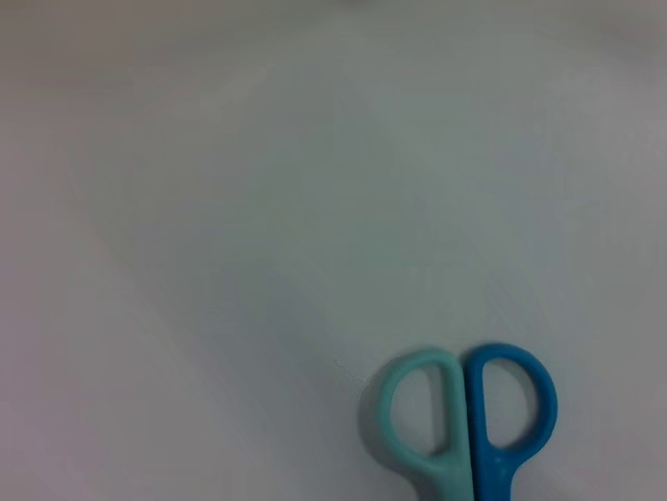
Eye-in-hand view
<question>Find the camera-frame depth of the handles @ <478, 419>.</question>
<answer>18.9 cm</answer>
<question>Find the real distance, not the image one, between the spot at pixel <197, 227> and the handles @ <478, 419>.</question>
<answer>10.1 cm</answer>
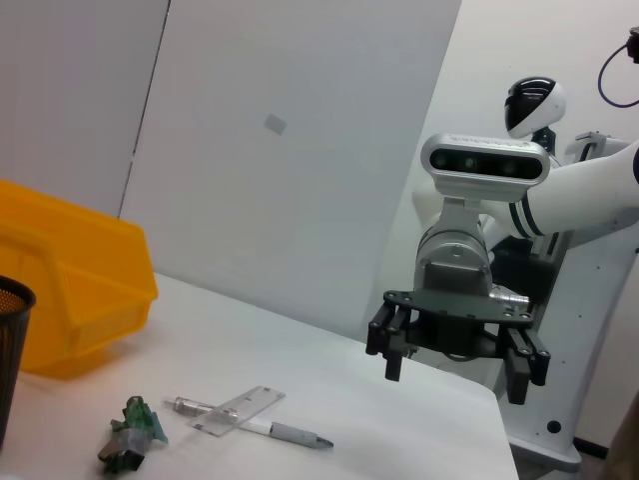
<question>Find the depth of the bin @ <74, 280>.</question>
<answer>61.5 cm</answer>
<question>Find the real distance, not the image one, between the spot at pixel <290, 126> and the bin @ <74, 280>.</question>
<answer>38.8 cm</answer>
